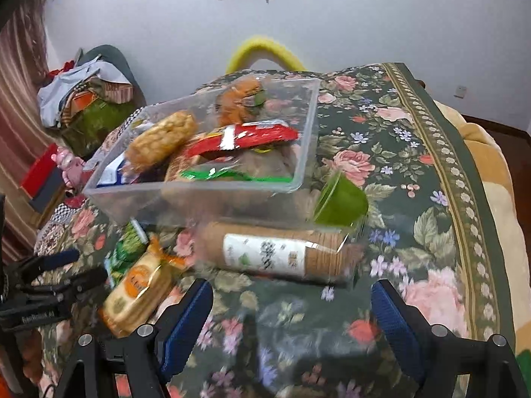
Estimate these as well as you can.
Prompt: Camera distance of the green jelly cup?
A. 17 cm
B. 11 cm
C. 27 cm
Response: A.

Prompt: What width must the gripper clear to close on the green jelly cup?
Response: 3 cm

